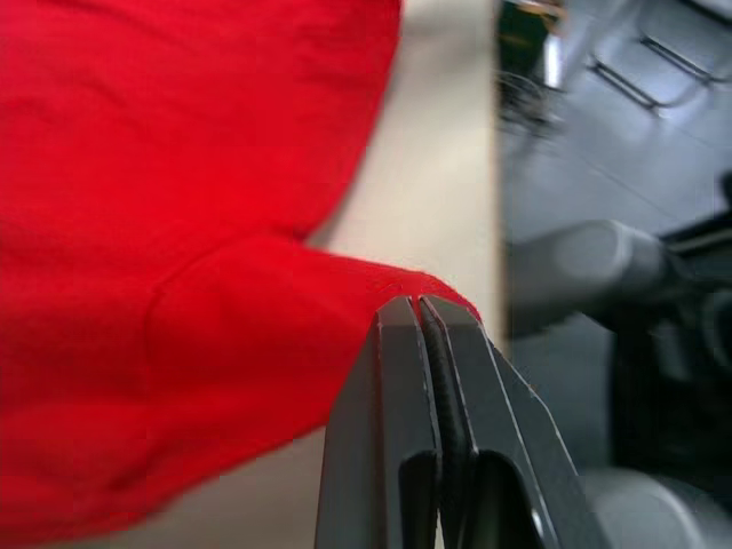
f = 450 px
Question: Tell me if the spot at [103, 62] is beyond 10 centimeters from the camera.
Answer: yes

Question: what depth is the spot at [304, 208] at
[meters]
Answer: 0.20 meters

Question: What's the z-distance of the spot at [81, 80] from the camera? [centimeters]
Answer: 23 centimeters

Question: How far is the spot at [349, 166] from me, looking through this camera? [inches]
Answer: 9 inches

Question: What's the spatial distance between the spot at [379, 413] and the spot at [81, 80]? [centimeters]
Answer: 25 centimeters

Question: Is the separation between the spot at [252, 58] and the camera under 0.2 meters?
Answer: no

